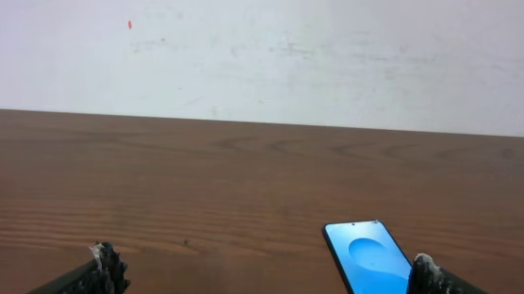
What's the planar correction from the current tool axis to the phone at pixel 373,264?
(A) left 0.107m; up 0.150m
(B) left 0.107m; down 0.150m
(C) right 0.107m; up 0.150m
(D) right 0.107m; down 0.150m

(D) right 0.107m; down 0.150m

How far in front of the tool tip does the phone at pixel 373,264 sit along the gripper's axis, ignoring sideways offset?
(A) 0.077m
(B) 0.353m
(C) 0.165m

(C) 0.165m

